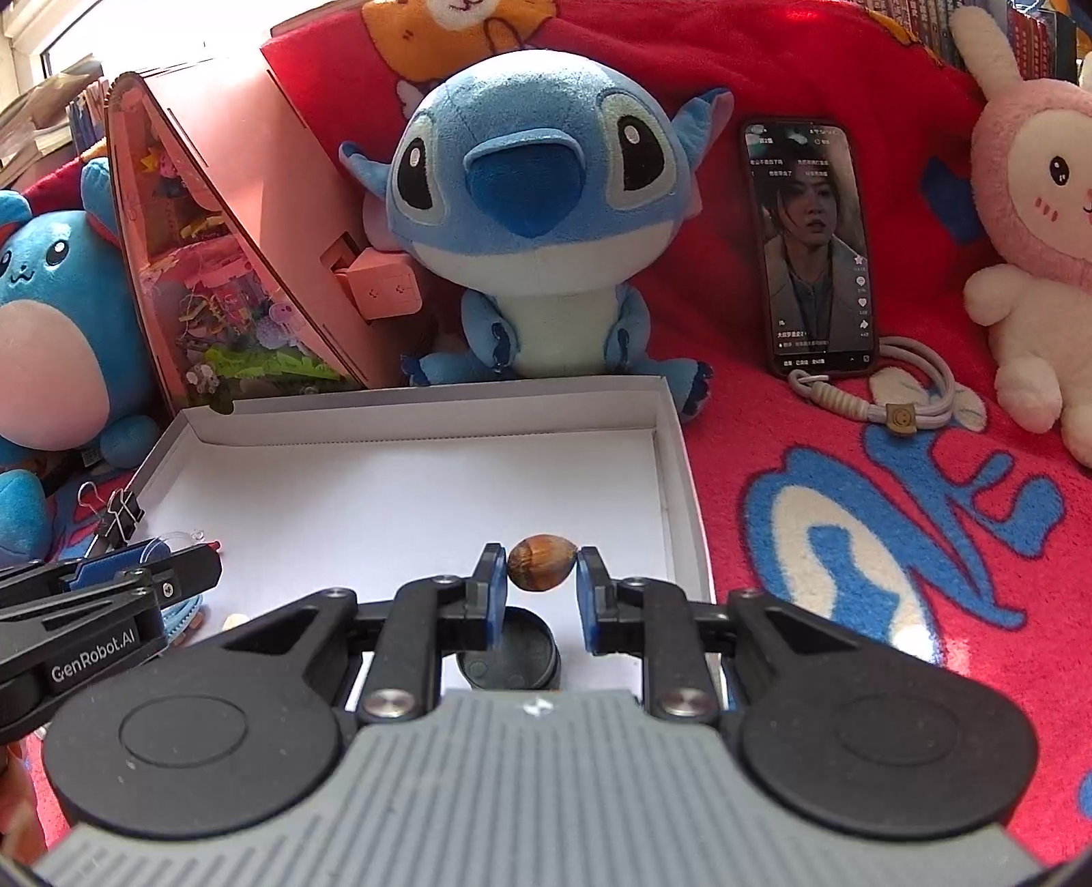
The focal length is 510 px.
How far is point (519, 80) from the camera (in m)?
0.171
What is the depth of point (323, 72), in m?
0.244
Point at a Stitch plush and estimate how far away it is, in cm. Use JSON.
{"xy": [531, 224], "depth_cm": 19.3}
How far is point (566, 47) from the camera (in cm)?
22.9
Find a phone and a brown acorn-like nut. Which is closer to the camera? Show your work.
Phone: at (813, 254), depth ≈ 26.4 cm
Brown acorn-like nut: at (540, 563), depth ≈ 14.3 cm
Compare the depths: 14.3 < 26.4
Answer: brown acorn-like nut
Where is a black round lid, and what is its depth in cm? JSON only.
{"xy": [508, 658], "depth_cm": 16.0}
